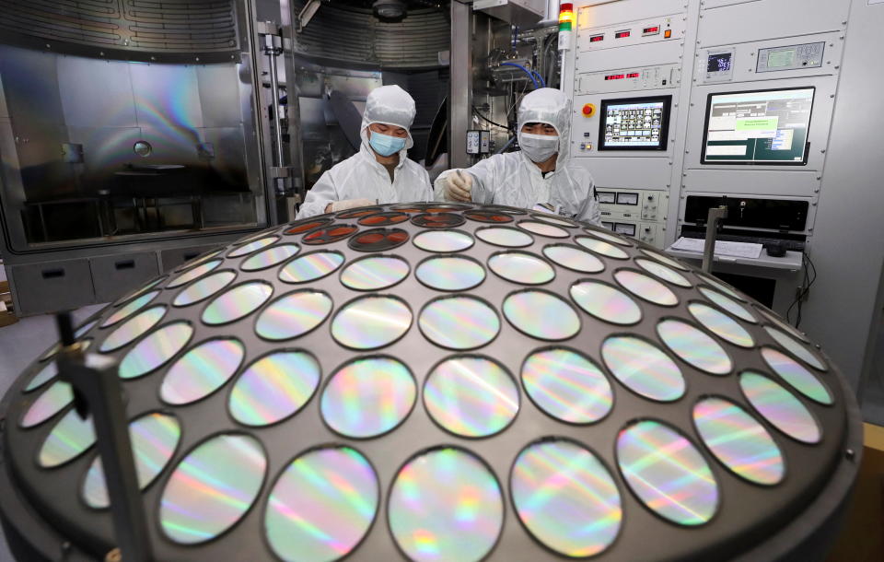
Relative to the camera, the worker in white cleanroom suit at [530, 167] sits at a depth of 206 cm.
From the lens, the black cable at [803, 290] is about 218 cm away.
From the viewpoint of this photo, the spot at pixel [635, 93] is 242 cm away.
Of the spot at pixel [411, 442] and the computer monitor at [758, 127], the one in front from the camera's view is the spot at pixel [411, 442].
